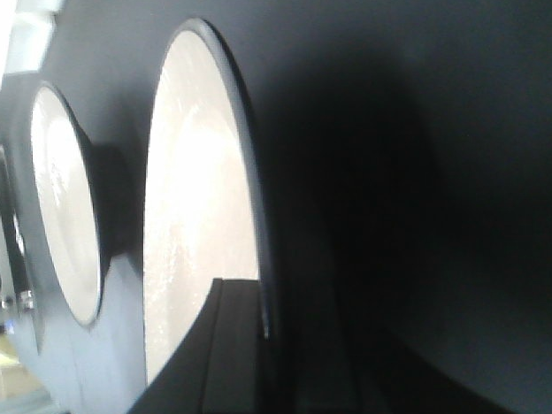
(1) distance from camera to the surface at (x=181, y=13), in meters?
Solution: The surface at (x=181, y=13) sits about 0.283 m away.
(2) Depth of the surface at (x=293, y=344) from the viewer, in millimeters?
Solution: Roughly 79 mm from the viewpoint.
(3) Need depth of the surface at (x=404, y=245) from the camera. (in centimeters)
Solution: Depth: 16.5 cm.
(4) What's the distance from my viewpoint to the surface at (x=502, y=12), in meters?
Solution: About 0.126 m from the camera.
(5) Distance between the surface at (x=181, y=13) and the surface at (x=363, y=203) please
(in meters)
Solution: ~0.189 m
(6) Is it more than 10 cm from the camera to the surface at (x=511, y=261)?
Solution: Yes
